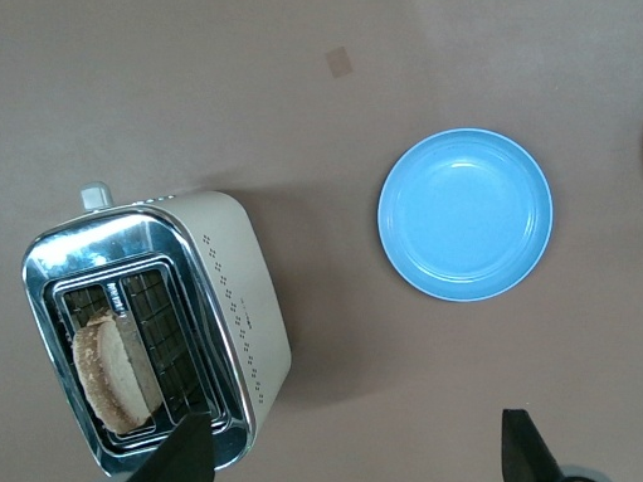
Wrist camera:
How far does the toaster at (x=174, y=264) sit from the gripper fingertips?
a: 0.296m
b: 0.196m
a
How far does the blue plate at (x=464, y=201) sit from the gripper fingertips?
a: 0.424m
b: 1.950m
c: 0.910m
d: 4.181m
a
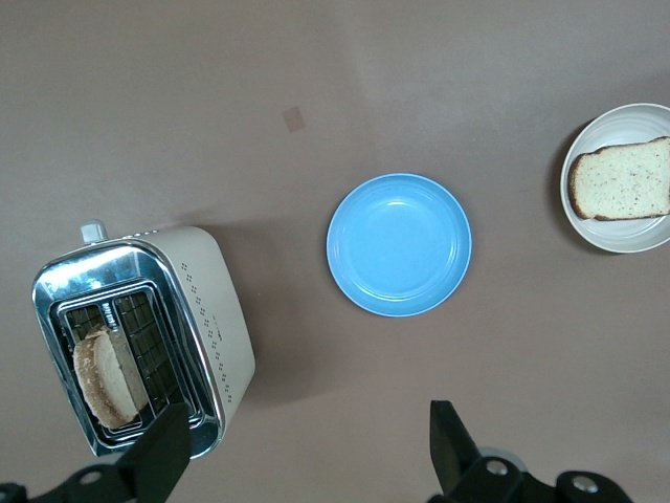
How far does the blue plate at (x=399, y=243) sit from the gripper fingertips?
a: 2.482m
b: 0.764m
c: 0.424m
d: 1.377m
c
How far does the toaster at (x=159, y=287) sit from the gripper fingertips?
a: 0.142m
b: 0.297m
b
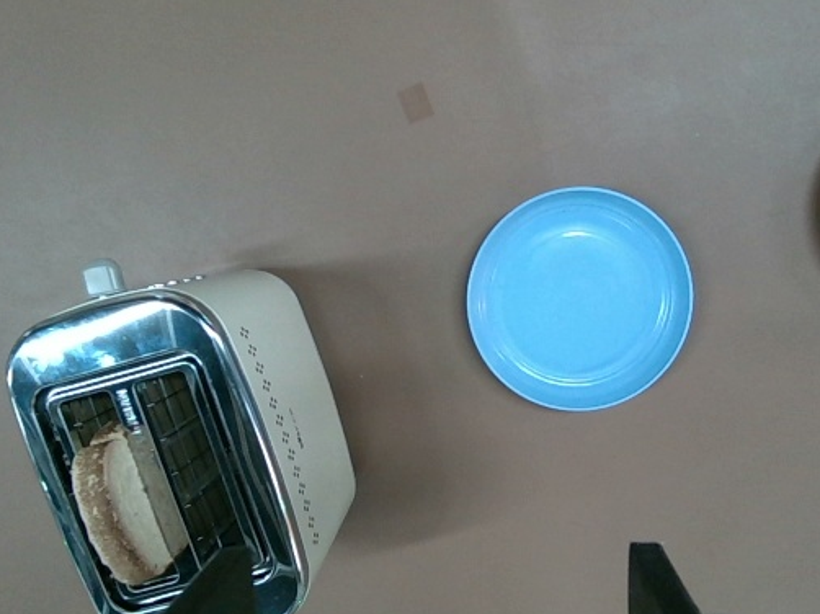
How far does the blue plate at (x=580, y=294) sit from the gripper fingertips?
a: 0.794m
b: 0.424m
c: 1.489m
b
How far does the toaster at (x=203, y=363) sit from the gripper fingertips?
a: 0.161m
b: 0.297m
b
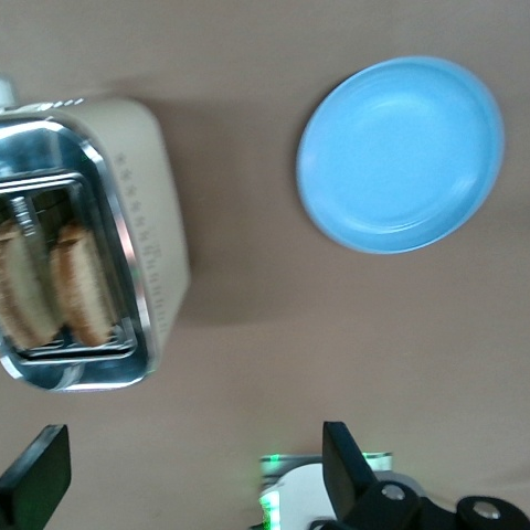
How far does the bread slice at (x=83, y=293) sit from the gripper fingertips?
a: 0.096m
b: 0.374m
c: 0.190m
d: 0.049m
c
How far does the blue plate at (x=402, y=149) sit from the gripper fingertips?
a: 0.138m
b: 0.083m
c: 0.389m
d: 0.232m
c
